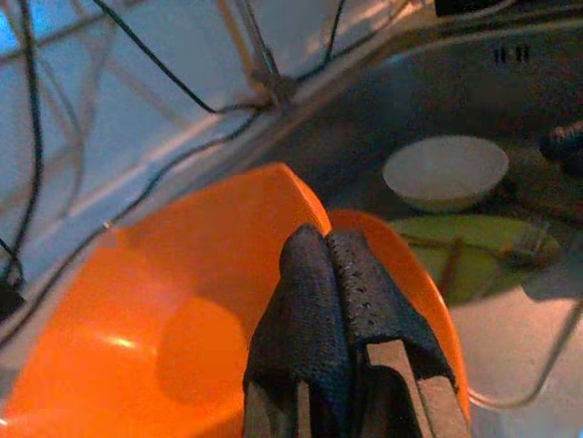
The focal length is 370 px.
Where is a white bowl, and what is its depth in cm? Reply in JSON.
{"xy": [446, 174], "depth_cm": 51.3}
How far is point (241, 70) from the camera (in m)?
0.525
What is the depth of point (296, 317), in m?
0.064
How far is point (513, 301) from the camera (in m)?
0.367
